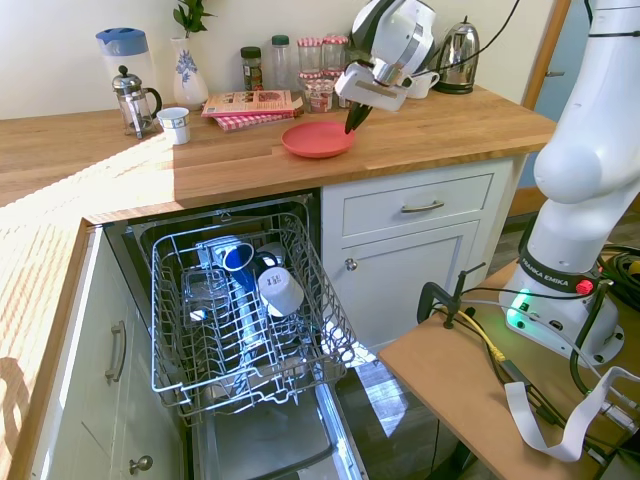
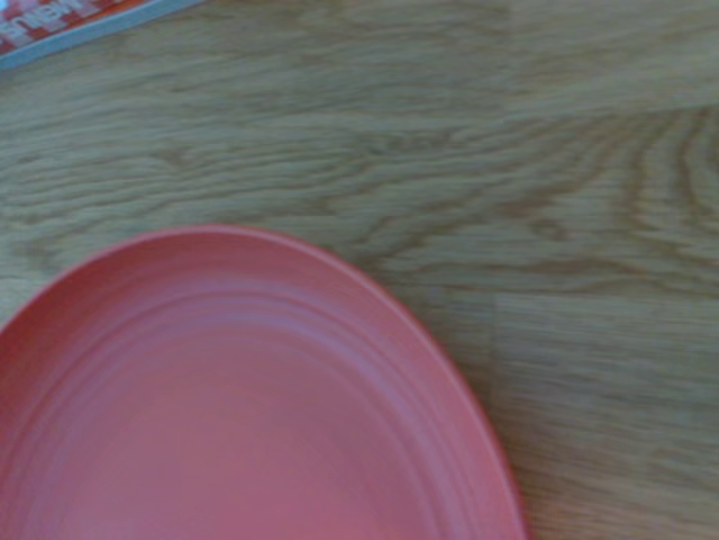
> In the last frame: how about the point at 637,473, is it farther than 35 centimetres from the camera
No.
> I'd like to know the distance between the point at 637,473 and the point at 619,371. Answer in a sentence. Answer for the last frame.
They're about 2.5 centimetres apart.
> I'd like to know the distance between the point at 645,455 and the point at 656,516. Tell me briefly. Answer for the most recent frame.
1.5 centimetres
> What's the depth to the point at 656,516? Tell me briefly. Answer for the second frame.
Roughly 16.8 centimetres from the viewpoint.
